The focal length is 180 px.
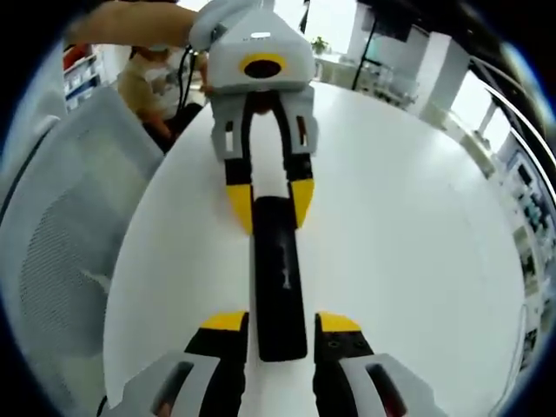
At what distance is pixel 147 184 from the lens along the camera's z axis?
23.5 cm

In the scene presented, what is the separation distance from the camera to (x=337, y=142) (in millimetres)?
285

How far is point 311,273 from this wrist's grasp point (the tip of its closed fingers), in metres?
0.042

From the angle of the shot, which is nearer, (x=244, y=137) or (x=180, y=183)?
(x=244, y=137)

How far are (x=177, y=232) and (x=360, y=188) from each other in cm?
23.2

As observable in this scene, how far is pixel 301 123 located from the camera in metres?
0.142

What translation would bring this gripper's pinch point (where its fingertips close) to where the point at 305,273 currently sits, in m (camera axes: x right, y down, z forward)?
(0.012, -0.009, 0.036)

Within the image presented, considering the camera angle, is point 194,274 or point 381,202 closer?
point 194,274

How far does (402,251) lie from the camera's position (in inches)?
7.28

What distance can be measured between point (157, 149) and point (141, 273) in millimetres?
193

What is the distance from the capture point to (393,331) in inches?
5.35

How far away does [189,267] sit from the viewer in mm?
155

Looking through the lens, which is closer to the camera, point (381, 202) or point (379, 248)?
point (379, 248)

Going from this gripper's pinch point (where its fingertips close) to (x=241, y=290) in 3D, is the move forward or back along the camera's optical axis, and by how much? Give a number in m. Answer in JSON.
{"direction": "forward", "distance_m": 0.022}

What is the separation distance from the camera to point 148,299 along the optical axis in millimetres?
132

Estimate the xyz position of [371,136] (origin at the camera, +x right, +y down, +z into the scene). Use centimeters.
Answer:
(19.1, -18.0, 31.9)

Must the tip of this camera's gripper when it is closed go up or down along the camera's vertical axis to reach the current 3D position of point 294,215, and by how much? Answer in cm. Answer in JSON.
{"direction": "up", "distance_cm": 6.3}

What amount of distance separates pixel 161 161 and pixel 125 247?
5.99 inches

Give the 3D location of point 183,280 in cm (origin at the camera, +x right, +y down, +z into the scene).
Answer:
(-8.8, 5.3, 14.8)

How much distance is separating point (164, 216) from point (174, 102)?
0.947 meters

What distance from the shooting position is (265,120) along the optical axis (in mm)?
301

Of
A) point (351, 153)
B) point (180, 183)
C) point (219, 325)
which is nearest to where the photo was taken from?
point (219, 325)

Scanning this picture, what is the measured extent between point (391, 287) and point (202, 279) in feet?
0.620

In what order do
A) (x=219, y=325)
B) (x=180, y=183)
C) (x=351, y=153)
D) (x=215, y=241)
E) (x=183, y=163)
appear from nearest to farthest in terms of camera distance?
(x=219, y=325)
(x=215, y=241)
(x=180, y=183)
(x=183, y=163)
(x=351, y=153)

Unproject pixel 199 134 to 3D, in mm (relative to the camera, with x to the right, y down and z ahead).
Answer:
(-137, -152, 267)

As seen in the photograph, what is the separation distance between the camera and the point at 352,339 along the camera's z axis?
66 mm

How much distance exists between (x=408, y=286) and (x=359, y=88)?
2256mm
